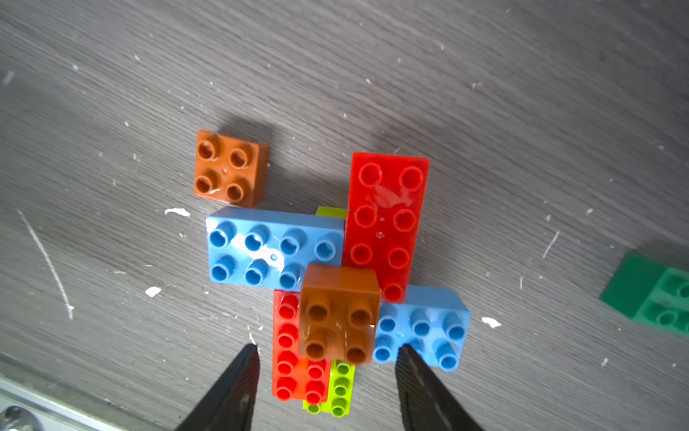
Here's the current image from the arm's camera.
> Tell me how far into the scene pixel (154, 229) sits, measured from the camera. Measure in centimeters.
About 15.6 centimeters
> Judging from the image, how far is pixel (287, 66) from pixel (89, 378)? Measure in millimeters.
About 272 millimeters
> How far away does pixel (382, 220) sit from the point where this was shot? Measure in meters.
About 0.099 meters
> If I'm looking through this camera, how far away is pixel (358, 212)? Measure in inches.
About 3.9 inches
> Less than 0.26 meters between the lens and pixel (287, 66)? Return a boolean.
True
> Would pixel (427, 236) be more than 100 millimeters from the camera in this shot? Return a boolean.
True
